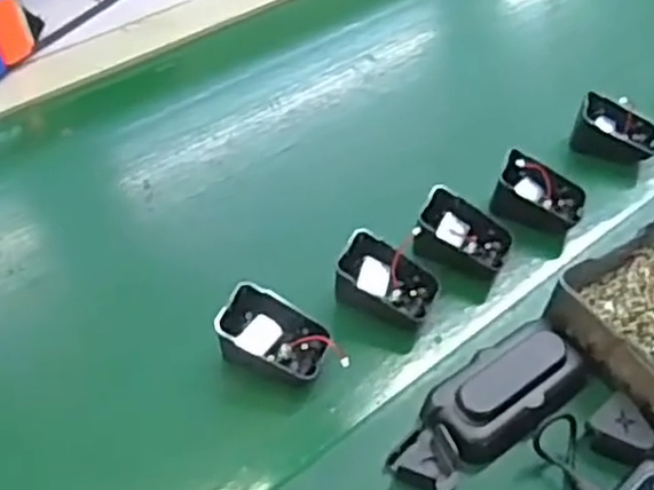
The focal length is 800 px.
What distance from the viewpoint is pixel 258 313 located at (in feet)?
1.670

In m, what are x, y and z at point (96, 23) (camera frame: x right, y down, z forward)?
(-0.218, -0.210, 0.749)

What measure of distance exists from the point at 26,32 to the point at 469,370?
0.485m

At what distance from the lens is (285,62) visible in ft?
2.429

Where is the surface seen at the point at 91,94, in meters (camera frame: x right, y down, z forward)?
(-0.206, -0.132, 0.692)

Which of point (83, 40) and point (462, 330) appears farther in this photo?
point (83, 40)

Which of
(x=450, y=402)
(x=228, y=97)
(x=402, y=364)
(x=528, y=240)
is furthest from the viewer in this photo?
(x=228, y=97)

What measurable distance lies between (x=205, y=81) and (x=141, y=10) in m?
0.123

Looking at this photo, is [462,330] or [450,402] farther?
[462,330]

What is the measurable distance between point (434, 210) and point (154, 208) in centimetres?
22.1

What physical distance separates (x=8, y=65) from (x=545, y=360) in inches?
20.08

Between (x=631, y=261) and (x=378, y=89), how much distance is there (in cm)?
27.6

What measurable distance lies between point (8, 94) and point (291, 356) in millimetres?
379

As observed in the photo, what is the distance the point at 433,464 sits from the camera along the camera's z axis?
0.465 meters

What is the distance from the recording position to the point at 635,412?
1.583ft

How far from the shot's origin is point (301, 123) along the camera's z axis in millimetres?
686

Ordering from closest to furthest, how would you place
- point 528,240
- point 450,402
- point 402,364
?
point 450,402
point 402,364
point 528,240

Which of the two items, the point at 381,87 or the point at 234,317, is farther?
the point at 381,87

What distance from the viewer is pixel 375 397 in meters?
0.503

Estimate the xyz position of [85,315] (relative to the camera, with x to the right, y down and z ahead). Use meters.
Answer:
(-0.193, 0.056, 0.635)

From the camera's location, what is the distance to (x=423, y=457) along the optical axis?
1.528 ft

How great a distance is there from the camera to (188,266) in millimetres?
636

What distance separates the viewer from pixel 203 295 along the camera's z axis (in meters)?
0.642
